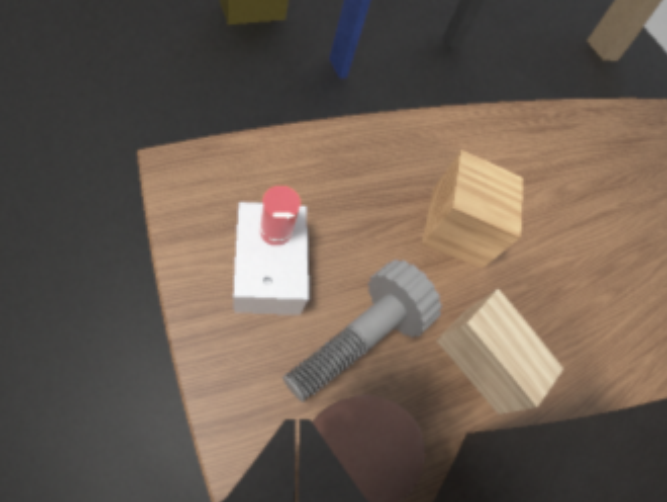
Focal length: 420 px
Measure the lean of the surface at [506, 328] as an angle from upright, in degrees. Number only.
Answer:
90
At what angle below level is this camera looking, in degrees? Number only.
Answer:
62
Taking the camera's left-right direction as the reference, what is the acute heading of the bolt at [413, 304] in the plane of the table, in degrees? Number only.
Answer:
41
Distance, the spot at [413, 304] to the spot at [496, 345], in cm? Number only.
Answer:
6
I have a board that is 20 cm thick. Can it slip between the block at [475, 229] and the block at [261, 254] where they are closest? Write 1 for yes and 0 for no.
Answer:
0
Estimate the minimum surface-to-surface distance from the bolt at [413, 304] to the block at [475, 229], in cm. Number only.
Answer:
5
